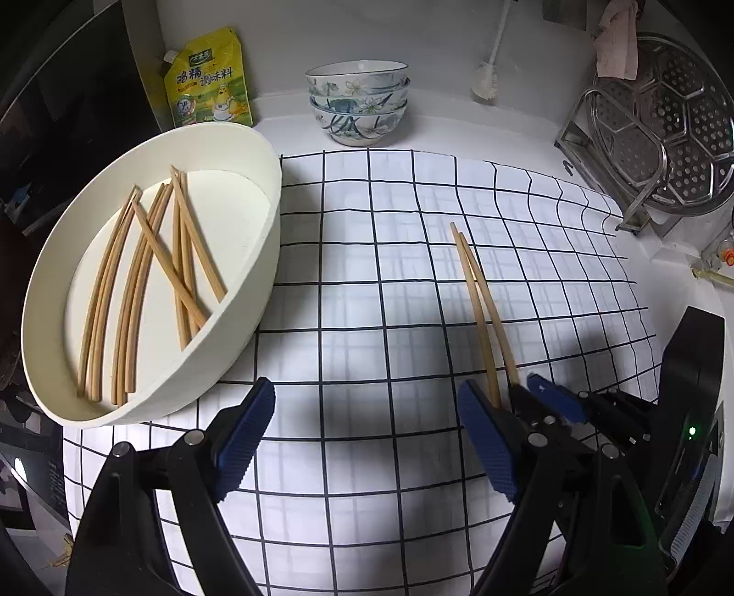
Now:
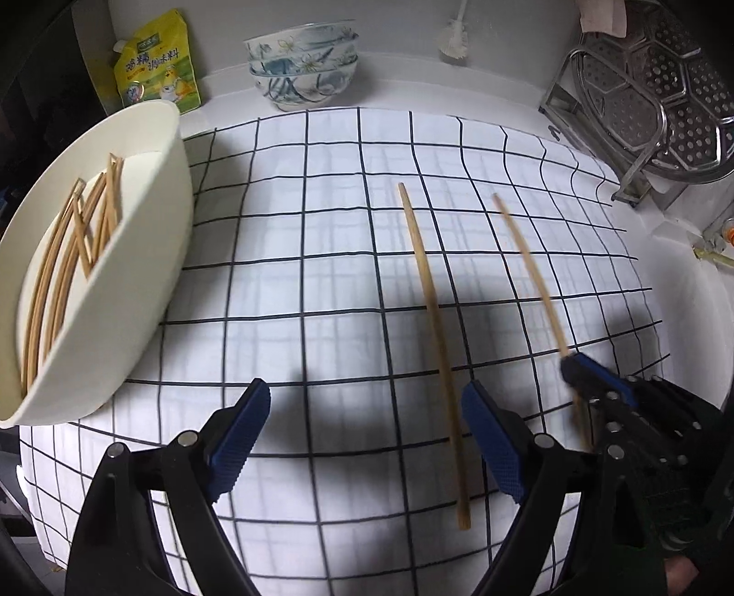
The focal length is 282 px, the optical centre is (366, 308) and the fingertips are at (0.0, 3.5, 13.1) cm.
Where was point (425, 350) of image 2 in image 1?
[474, 355]
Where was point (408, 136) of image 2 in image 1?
[452, 179]
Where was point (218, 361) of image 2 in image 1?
[315, 364]
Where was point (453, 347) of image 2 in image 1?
[494, 354]
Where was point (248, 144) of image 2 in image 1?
[317, 175]
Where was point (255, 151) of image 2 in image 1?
[324, 182]
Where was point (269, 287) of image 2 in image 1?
[354, 305]
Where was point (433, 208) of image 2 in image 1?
[475, 244]
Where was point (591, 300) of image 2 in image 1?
[595, 318]
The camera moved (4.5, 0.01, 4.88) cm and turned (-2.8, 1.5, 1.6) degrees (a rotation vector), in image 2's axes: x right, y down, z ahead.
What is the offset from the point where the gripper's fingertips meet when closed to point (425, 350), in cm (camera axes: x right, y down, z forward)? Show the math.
Match in image 1: (474, 355)
Lens distortion: too large to triangulate
Estimated depth ~ 15.7 cm
Right of the camera = (x - centre x) * depth / focal length = (425 - 366) * 15.7 / 282 = 3.3 cm
Down from the camera = (y - centre y) * depth / focal length = (350 - 308) * 15.7 / 282 = 2.3 cm
Offset = (right, down, depth) - fingertips = (3.3, 2.3, 15.7) - (0.0, 3.5, 13.1) = (3.3, -1.2, 2.6) cm
Between the fingers? no
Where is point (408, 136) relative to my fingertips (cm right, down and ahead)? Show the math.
Match in image 1: (452, 179)
Lens distortion: too large to triangulate
Estimated depth ~ 22.0 cm
Right of the camera ~ 3.7 cm
Down from the camera ~ -15.6 cm
Offset = (right, down, depth) - fingertips = (3.7, -15.6, 22.0) - (0.0, 3.5, 13.1) = (3.7, -19.1, 8.9) cm
Between the fingers? no
